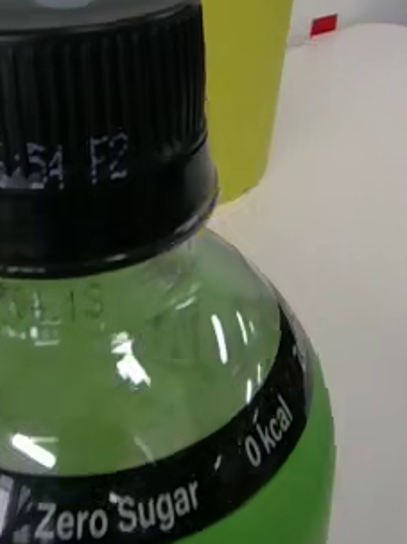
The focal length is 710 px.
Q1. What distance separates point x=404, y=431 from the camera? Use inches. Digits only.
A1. 11.6

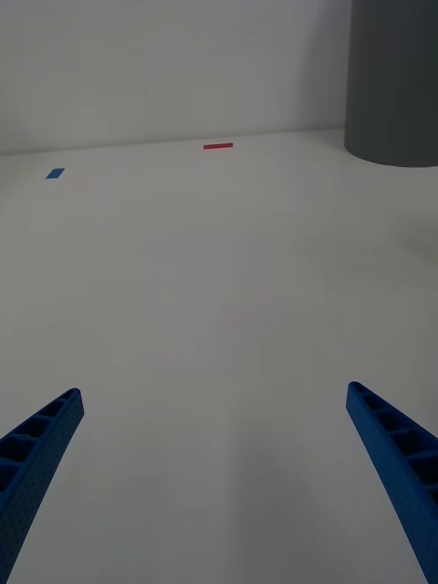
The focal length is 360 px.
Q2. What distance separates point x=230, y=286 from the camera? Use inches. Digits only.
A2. 12.0

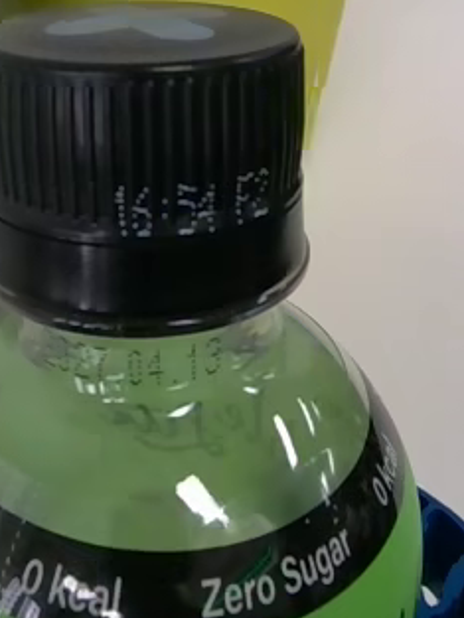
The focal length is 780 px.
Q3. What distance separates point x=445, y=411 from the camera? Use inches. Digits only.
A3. 15.0

